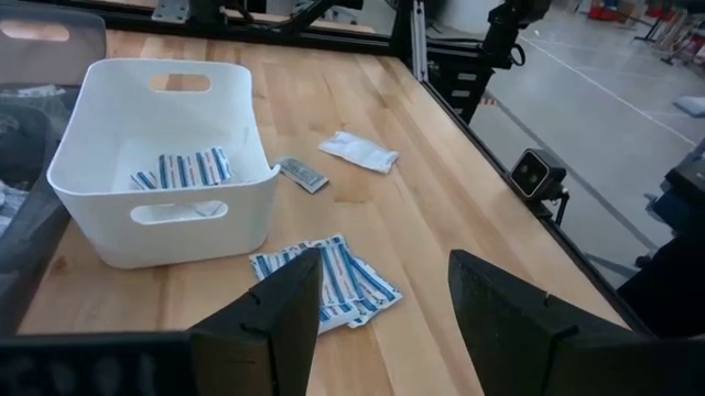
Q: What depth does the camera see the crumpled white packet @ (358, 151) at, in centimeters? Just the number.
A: 43.6
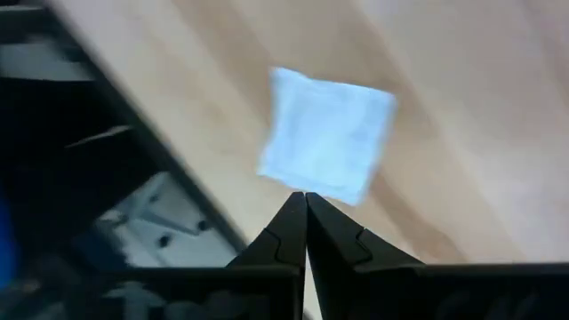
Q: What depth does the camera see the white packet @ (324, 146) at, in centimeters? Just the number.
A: 14.7
